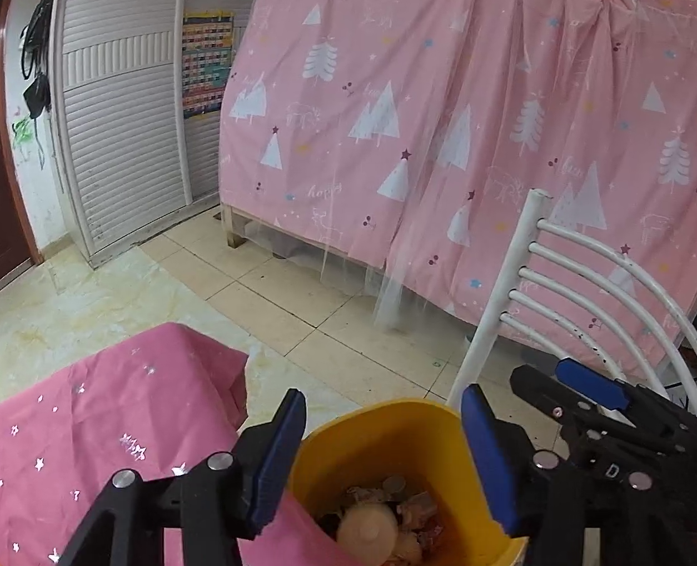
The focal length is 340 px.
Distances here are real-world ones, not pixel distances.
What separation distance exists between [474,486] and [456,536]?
0.349 feet

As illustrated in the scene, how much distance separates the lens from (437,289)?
1118 millimetres

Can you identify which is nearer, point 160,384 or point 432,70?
point 160,384

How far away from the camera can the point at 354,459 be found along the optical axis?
385 mm

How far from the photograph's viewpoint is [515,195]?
956 mm

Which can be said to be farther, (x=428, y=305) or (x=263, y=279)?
(x=263, y=279)

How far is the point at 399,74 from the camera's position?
0.994m

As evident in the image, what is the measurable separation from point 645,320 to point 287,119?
4.373 ft

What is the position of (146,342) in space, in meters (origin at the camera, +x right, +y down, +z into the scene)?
(-0.176, 0.047, 0.255)

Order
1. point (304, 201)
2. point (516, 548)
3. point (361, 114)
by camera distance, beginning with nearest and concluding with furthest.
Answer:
point (516, 548) → point (361, 114) → point (304, 201)

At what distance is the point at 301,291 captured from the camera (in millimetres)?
1510

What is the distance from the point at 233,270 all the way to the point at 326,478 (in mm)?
1385

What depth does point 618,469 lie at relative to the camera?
0.089 metres

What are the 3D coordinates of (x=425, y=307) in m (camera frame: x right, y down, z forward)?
(0.282, 0.091, 1.231)

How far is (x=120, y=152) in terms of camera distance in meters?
1.466

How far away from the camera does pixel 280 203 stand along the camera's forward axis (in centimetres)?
140.2

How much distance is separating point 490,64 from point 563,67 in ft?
0.742

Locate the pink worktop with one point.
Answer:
(73, 432)
